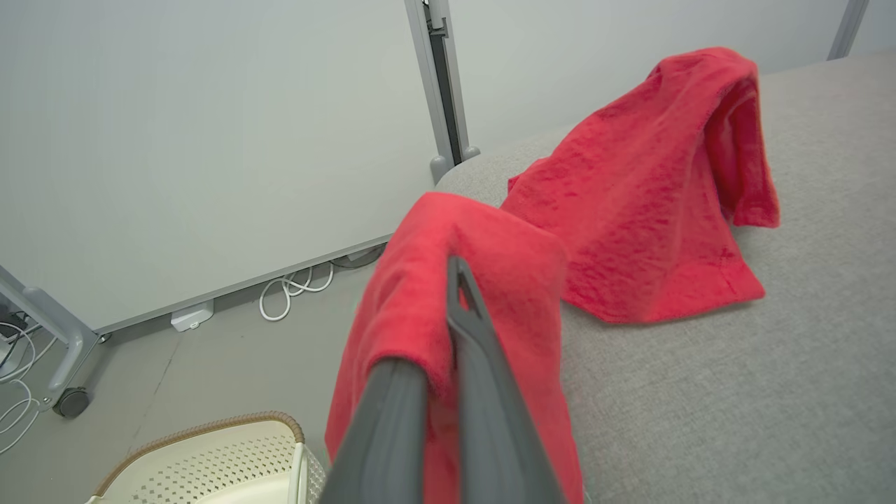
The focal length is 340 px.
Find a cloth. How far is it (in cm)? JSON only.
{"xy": [654, 172], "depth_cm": 18.3}
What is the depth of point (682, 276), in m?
0.21
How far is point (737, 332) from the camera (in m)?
0.20
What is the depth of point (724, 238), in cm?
21.1
